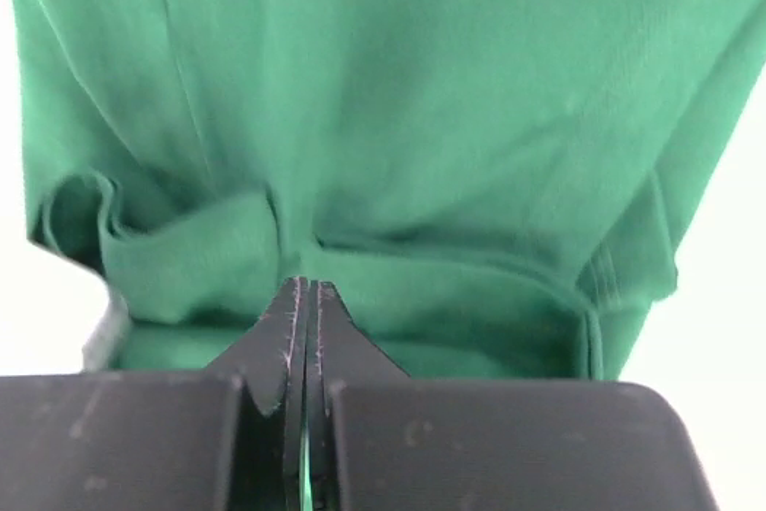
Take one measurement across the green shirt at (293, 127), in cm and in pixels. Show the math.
Actual size ≈ 23.9 cm
Edge pixels: (24, 127), (733, 127)
Size in pixels = 733 − 24 = 709 px
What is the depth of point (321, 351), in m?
0.096
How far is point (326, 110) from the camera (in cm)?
17.3
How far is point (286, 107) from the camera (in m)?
0.175
